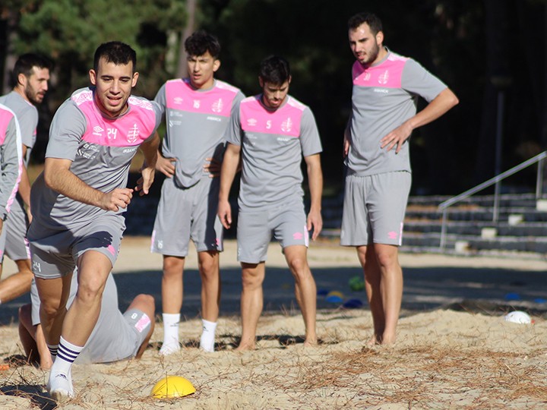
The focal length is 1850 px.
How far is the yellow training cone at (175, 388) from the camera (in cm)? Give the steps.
Edge pixels: (151, 389), (195, 389)
Real size ~ 24.0 cm
Size in pixels = 195 - 151 = 44 px
Distance = focal length * real size / size in pixels = 1850 * 24.0 / 44 = 1009.1 cm
